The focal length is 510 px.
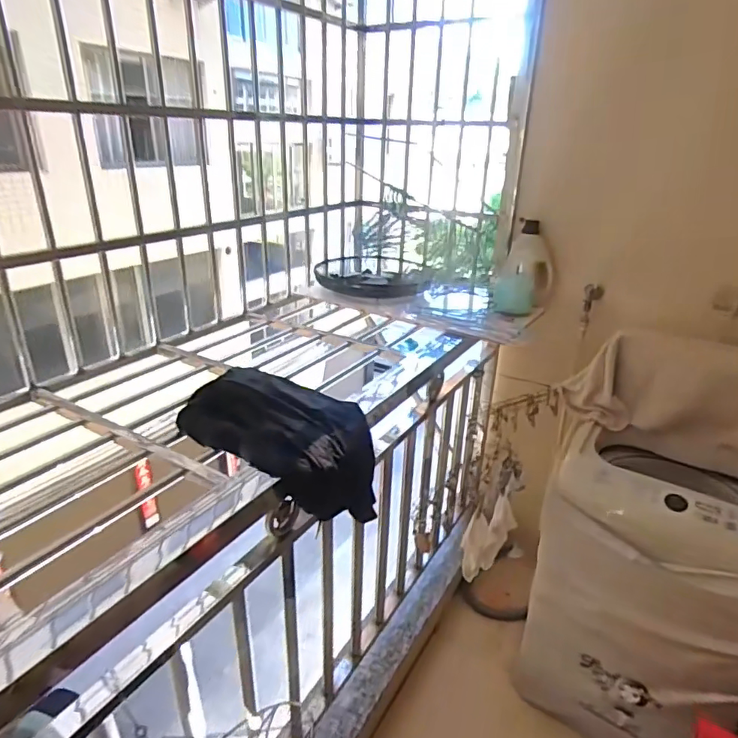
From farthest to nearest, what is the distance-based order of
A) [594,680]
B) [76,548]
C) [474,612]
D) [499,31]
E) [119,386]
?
[474,612] → [499,31] → [594,680] → [119,386] → [76,548]

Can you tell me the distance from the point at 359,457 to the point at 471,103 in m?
1.347

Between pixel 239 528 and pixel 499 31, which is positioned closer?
pixel 239 528

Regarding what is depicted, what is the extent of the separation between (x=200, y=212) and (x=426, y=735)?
1647mm

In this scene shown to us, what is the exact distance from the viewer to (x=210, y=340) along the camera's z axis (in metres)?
1.539

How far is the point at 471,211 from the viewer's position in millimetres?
1811

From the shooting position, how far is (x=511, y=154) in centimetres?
172.0

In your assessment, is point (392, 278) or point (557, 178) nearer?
point (557, 178)

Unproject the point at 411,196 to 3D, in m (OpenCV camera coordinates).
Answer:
(0.156, -0.639, 1.886)

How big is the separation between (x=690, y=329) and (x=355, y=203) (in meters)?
1.256

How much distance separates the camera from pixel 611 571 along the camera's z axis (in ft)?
4.311

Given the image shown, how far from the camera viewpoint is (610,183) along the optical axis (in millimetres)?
1572

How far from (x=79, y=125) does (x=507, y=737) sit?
193.9cm

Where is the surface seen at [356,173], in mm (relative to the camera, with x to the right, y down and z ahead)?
(-49, -756, 1974)

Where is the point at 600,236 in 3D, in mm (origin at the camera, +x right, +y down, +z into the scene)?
(732, -420, 1611)

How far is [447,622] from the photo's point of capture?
185.2 cm

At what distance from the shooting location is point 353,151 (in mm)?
1930

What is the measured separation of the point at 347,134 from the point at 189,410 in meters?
1.330

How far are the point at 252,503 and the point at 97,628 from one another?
0.270 meters

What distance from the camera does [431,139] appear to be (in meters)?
1.804

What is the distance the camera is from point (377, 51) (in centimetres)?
178.0

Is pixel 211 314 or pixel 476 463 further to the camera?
pixel 476 463

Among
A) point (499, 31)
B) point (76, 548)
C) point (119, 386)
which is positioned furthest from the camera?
point (499, 31)
